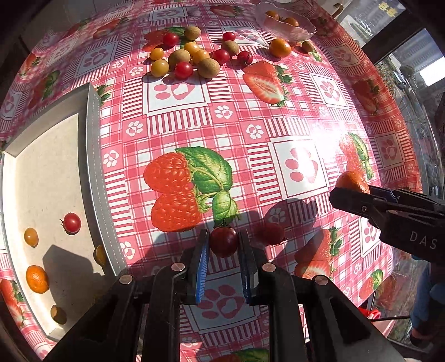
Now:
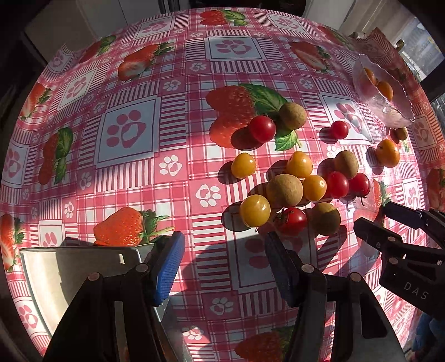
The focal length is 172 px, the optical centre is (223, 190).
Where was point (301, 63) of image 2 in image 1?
[214, 15]
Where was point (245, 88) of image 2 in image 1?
[167, 29]
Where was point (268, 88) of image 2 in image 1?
[183, 27]
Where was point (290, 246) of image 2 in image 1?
[185, 87]
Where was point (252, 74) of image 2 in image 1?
[175, 23]
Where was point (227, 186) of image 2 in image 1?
[148, 65]
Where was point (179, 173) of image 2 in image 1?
[123, 66]
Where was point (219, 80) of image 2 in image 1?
[153, 29]
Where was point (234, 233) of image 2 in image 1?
[148, 84]
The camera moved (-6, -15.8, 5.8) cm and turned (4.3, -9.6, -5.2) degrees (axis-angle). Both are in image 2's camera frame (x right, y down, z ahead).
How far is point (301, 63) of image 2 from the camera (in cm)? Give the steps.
Match in image 1: (214, 15)
Lens distortion: too large to triangulate
Depth ≈ 17.2 cm
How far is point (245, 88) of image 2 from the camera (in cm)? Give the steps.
Match in image 1: (167, 29)
Lens distortion: too large to triangulate
Depth ≈ 15.8 cm
